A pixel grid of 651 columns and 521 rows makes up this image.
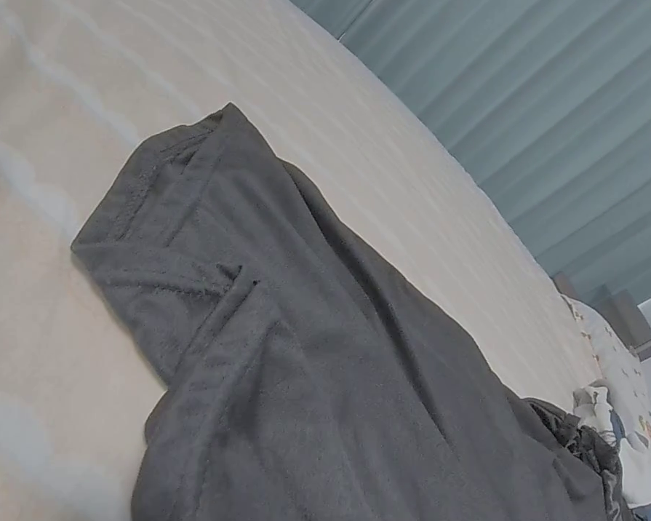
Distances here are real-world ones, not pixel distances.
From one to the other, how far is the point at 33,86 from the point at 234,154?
0.405ft

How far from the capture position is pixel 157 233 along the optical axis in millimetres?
157

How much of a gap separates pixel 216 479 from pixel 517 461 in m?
0.262

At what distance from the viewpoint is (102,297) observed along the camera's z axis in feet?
0.410

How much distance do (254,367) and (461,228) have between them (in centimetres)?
54.6

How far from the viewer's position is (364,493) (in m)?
0.144

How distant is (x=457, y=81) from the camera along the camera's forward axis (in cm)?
138.7

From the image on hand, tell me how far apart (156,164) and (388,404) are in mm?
178

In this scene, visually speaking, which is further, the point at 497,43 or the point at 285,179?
the point at 497,43

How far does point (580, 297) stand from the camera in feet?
5.449

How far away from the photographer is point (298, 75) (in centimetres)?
51.1

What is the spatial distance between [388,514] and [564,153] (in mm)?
1631

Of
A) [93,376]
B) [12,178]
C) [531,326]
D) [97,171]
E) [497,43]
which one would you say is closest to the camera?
[93,376]

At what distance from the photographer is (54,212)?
5.20 inches

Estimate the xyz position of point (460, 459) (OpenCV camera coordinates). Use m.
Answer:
(0.091, 0.123, 0.215)

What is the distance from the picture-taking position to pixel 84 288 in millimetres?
122

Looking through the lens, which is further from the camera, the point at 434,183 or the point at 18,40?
the point at 434,183

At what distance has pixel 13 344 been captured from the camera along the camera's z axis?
9.2 centimetres

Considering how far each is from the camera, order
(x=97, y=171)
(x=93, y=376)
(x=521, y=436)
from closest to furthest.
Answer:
(x=93, y=376) → (x=97, y=171) → (x=521, y=436)

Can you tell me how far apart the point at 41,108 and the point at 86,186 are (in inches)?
2.38

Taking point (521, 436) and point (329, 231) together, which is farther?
point (521, 436)

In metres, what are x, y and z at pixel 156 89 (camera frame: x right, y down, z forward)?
(-0.113, -0.125, 0.245)

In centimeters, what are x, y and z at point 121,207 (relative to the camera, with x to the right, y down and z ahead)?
(-8.9, -2.7, 15.6)
